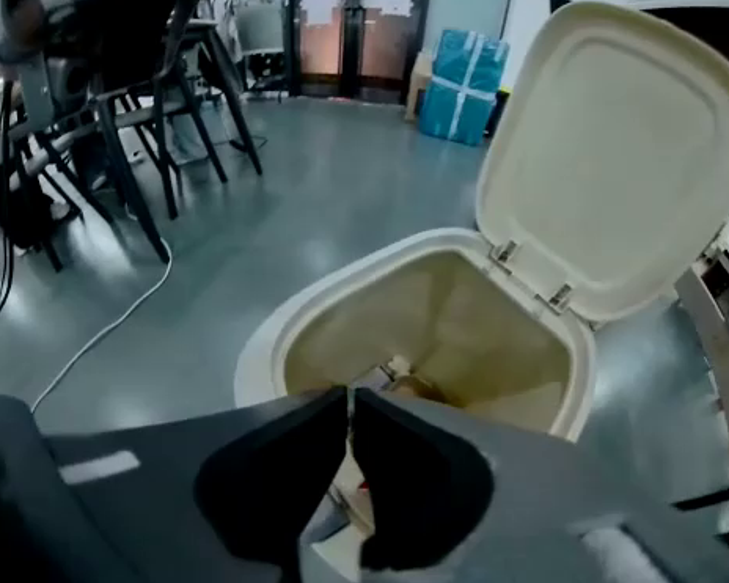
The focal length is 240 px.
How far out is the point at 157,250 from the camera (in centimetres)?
63.6

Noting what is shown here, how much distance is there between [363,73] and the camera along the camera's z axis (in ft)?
7.544

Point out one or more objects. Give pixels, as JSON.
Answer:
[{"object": "white cable", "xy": [87, 346]}]

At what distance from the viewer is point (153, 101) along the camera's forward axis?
0.536m

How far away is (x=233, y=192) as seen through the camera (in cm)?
100.4

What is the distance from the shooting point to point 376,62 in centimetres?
216.5

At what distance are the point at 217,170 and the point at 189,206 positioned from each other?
0.823ft

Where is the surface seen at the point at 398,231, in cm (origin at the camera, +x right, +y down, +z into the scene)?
(13.6, -23.7, 92.7)

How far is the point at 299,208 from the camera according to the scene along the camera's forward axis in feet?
3.152

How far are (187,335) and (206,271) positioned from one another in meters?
0.241

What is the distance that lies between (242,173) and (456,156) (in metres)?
1.463

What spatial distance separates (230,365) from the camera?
52.9 centimetres

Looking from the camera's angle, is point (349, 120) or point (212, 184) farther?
point (349, 120)

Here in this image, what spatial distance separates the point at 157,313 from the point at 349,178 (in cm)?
105.2

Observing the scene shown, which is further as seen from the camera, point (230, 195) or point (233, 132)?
point (233, 132)

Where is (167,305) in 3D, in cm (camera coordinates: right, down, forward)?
(-59.9, 5.2, 59.6)

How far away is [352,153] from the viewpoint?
139.9 centimetres

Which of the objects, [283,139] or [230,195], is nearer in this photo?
[230,195]
